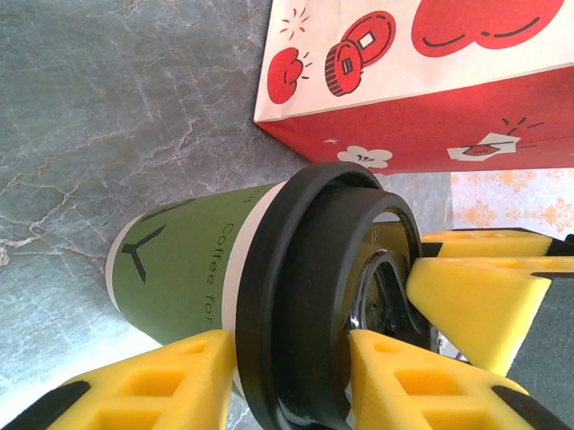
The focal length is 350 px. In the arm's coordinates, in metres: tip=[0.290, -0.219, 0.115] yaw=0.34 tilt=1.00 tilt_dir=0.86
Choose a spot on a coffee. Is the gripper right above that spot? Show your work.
Coffee: at (194, 269)
Going straight down, the gripper lands at: (135, 302)
Offset right in the picture ≈ -0.008 m, ignoring height (the point only appears right of the landing spot because of the viewpoint)
Offset up in the picture ≈ 0.020 m
Picture right, in the arm's axes = (cos(yaw), sin(yaw)) = (cos(0.34), sin(0.34)) = (0.943, 0.333)
Picture up, in the arm's axes = (-sin(yaw), cos(yaw)) = (-0.333, 0.943)
Move = offset right × picture right + offset up × picture up = -0.008 × (0.943, 0.333) + 0.020 × (-0.333, 0.943) = (-0.014, 0.016) m
New position = tip + move = (0.290, -0.219) + (-0.014, 0.016) = (0.276, -0.203) m
Length of the move = √((-0.014)² + 0.016²) = 0.021 m
Lined up (within 0.02 m)? 0.021 ≥ 0.02, so no
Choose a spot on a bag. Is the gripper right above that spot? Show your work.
Bag: at (430, 116)
Going straight down, the gripper lands at: (135, 302)
Offset right in the picture ≈ 0.119 m
Offset up in the picture ≈ 0.083 m
Picture right, in the arm's axes = (cos(yaw), sin(yaw)) = (cos(0.34), sin(0.34)) = (0.943, 0.333)
Picture up, in the arm's axes = (-sin(yaw), cos(yaw)) = (-0.333, 0.943)
Move = offset right × picture right + offset up × picture up = 0.119 × (0.943, 0.333) + 0.083 × (-0.333, 0.943) = (0.085, 0.118) m
New position = tip + move = (0.290, -0.219) + (0.085, 0.118) = (0.375, -0.101) m
Length of the move = √(0.085² + 0.118²) = 0.145 m
Lined up (within 0.02 m)? 0.145 ≥ 0.02, so no
